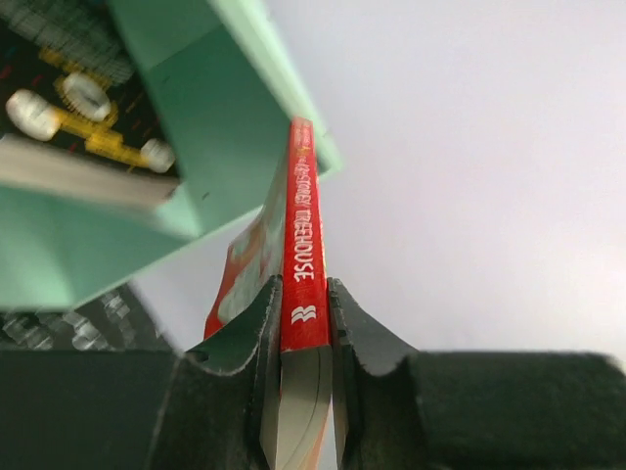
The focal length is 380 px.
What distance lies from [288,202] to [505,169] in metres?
0.433

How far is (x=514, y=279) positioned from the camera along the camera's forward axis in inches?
21.65

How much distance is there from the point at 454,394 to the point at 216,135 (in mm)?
405

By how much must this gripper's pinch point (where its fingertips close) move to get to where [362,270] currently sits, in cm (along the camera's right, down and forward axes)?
(7.2, 2.7, 40.7)

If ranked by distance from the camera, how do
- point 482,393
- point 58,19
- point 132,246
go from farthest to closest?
point 132,246, point 58,19, point 482,393

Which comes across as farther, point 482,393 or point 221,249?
point 221,249

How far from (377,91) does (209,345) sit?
1.538 ft

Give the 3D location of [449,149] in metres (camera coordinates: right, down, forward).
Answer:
(0.179, -0.118, 0.504)

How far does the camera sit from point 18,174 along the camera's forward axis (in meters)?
0.194

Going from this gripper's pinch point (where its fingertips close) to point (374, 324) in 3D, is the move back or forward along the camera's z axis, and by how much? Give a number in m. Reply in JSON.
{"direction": "back", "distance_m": 0.053}

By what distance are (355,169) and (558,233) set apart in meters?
0.297

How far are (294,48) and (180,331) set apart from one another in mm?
438

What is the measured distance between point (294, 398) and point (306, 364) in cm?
1.1

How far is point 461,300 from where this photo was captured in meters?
0.564

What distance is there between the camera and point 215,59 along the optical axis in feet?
1.372

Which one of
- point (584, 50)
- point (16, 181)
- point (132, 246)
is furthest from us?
point (584, 50)

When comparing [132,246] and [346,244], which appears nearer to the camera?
[132,246]

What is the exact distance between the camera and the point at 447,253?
0.544m

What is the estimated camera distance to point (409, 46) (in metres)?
0.471

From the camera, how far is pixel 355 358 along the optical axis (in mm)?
73

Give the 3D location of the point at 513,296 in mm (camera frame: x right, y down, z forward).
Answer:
(292, 85, 558)

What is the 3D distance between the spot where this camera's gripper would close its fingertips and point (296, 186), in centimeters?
5.8

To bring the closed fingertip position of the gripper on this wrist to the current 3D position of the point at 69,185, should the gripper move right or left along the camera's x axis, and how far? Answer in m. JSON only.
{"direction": "left", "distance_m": 0.141}

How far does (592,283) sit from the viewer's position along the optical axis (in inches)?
21.43

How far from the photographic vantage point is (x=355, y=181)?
1.706 feet

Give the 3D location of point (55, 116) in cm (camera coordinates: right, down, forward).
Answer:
(-14.0, -6.6, 20.4)

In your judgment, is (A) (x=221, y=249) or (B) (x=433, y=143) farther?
(A) (x=221, y=249)
